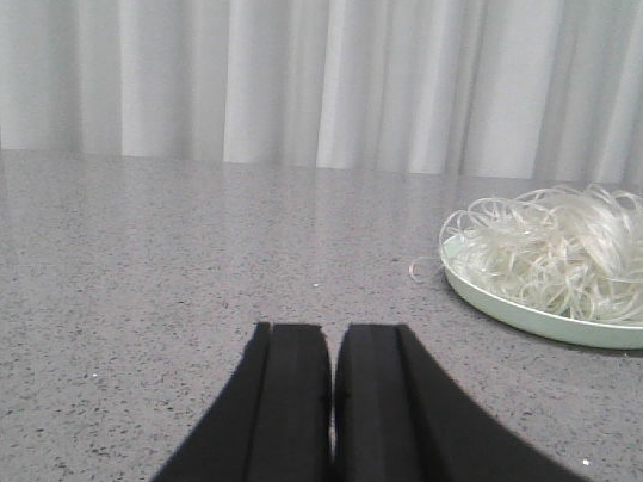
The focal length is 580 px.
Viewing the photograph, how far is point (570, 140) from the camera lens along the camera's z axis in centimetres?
82.1

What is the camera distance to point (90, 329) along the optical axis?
348 millimetres

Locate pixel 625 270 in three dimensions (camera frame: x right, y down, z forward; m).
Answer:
(0.185, 0.018, 0.353)

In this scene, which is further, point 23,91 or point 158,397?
point 23,91

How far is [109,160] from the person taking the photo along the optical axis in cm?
76.1

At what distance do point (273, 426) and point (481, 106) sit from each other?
0.786 m

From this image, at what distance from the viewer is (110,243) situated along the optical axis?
0.478 metres

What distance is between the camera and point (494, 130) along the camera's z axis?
2.642 feet

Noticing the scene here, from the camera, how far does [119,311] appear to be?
1.215ft

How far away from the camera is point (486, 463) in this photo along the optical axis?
7.0cm

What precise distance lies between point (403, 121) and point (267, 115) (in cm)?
18.7

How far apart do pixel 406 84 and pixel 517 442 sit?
2.484ft

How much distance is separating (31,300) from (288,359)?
0.330 meters

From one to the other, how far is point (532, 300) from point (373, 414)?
1.016 ft

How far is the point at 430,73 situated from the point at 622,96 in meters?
0.267

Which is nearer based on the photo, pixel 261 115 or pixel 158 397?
pixel 158 397

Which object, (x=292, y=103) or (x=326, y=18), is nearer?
(x=326, y=18)

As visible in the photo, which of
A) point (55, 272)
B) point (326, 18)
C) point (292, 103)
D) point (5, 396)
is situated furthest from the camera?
point (292, 103)

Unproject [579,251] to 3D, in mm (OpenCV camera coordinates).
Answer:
(162, 6, 367)

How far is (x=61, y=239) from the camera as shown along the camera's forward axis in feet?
1.585

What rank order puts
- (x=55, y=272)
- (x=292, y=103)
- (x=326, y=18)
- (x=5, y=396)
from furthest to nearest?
(x=292, y=103) > (x=326, y=18) > (x=55, y=272) > (x=5, y=396)

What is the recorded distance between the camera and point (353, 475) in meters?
0.078

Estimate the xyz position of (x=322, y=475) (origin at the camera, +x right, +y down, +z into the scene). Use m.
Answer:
(0.000, 0.030, 0.077)
